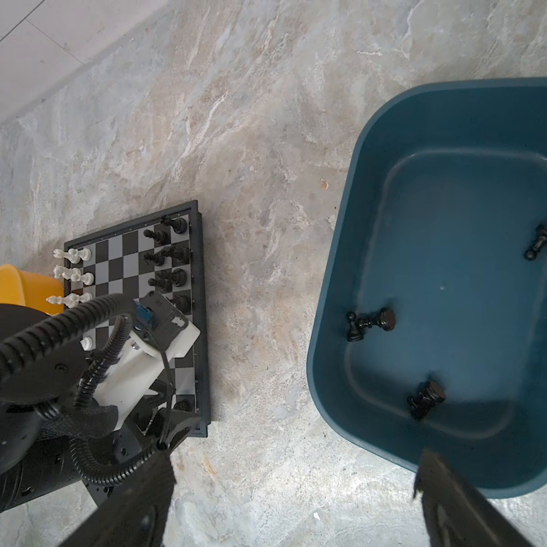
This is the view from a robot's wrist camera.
[request] If a grasp were aimed at the exact centre of this view, on which side of the gripper would the dark teal plastic tray located at <477, 160> be, right or left?
[reply] right
[request] Which border of the frame, left or right, lies furthest from the board located at <122, 272>?
[reply] right
[request] From the camera's view, which side of the black pawn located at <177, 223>, left or right, is nearer to the gripper?
[reply] right
[request] Does the black pawn lie within pixel columns 0 to width / 2?
[reply] yes
[request] Which direction, left or right, would you tug the dark teal plastic tray located at <477, 160> to get it farther from the middle of the image?
[reply] right
